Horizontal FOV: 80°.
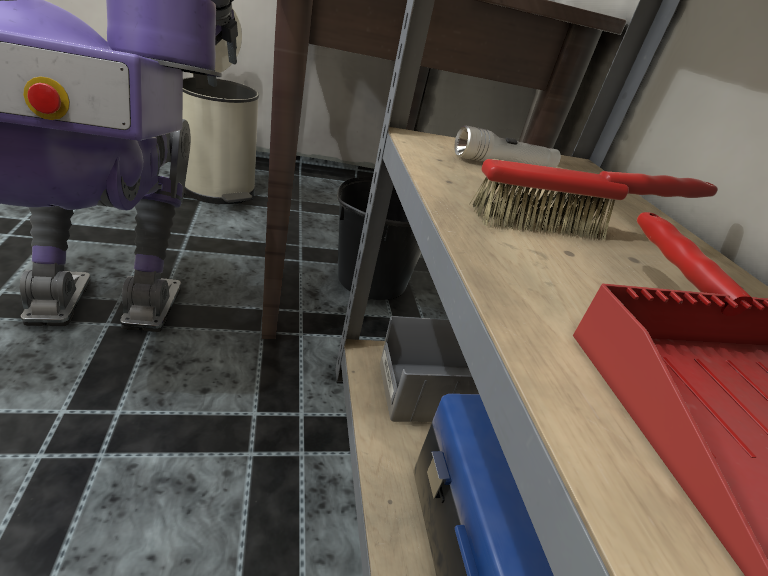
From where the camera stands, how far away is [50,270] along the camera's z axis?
37.34 inches

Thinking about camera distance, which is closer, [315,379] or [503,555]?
[503,555]

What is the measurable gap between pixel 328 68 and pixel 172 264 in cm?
99.3

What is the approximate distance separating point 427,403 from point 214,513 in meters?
0.384

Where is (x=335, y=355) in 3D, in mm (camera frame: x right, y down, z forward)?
(-113, 157, 1070)

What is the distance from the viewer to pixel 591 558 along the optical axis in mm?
212

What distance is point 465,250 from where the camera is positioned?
0.427 meters

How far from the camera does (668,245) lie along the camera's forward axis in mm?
402

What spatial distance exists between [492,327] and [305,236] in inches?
48.16

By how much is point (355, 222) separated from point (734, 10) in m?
0.790

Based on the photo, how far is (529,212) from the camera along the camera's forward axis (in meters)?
0.487

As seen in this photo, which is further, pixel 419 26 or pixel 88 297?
pixel 88 297

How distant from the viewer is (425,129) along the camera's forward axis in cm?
180.3

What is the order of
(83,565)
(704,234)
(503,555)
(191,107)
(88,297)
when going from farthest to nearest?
(191,107), (88,297), (83,565), (704,234), (503,555)

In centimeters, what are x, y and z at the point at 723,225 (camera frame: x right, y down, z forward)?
(42.0, -7.7, 56.8)

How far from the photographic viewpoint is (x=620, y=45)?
70.8cm

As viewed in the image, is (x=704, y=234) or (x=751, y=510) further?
(x=704, y=234)

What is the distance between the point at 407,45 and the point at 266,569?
79.2 cm

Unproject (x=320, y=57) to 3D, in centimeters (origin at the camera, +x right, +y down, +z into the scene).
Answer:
(-23.8, -86.3, 171.9)

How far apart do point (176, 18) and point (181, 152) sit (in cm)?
41.3

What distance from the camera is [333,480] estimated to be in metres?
0.811

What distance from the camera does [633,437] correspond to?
10.71 inches

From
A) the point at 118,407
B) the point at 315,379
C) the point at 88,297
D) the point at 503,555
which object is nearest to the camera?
the point at 503,555
